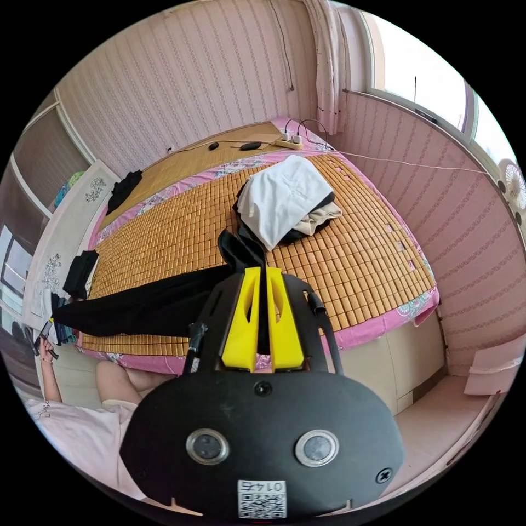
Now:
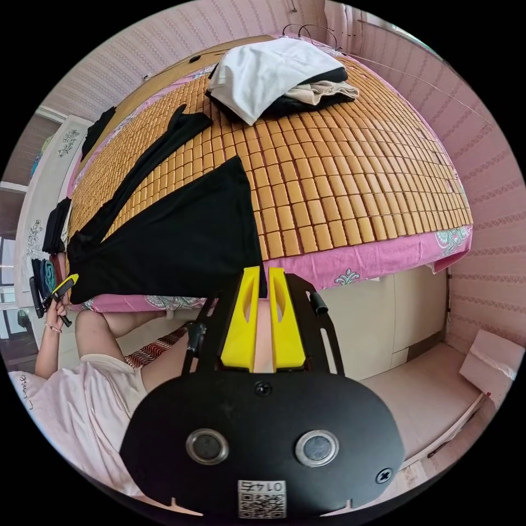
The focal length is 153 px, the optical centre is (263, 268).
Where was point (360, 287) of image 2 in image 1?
[357, 350]
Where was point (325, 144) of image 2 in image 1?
[317, 265]
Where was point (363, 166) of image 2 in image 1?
[342, 277]
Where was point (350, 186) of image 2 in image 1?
[333, 294]
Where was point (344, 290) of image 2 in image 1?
[343, 354]
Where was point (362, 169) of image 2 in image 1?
[341, 280]
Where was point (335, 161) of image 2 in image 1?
[324, 277]
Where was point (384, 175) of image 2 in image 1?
[356, 280]
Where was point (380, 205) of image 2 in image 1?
[352, 303]
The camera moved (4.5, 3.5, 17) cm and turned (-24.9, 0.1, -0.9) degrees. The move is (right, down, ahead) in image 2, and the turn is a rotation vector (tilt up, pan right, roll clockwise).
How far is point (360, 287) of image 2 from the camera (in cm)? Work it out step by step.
In image 1: (357, 350)
Lens distortion: too large to triangulate
Estimated depth ≈ 66.1 cm
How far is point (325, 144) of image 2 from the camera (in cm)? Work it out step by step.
In image 1: (317, 265)
Lens distortion: too large to triangulate
Estimated depth ≈ 20.2 cm
